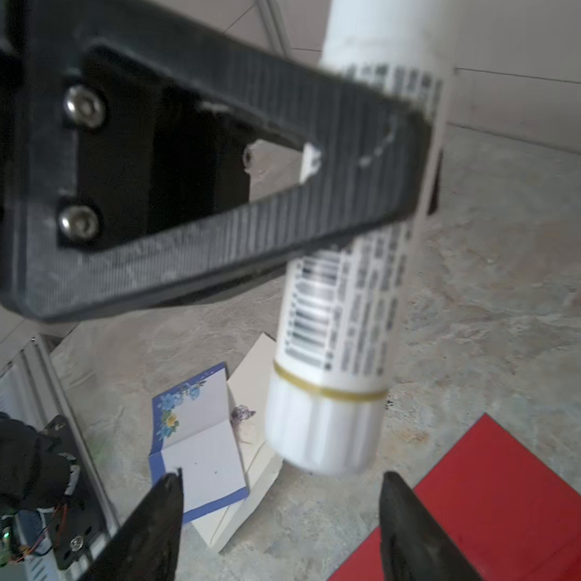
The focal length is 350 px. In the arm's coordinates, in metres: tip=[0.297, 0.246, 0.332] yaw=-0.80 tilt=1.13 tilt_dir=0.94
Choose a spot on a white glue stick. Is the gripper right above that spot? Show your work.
White glue stick: pixel (393, 17)
Where the gripper would land: (382, 547)
Gap right in the picture ≈ 0.048 m
Gap up in the picture ≈ 0.052 m
Picture right, in the arm's axes = (cos(yaw), sin(yaw)) = (cos(-0.80), sin(-0.80)) = (0.697, -0.717)
Picture up, in the arm's axes = (-sin(yaw), cos(yaw)) = (0.717, 0.697)
Move = gap right × picture right + gap up × picture up = 0.048 × (0.697, -0.717) + 0.052 × (0.717, 0.697) = (0.071, 0.002) m
Target = tip + move = (0.297, 0.246) + (0.071, 0.002) = (0.368, 0.248) m
Distance to move = √(0.071² + 0.002²) = 0.071 m
Lined up (within 0.02 m)? 0.071 ≥ 0.02, so no
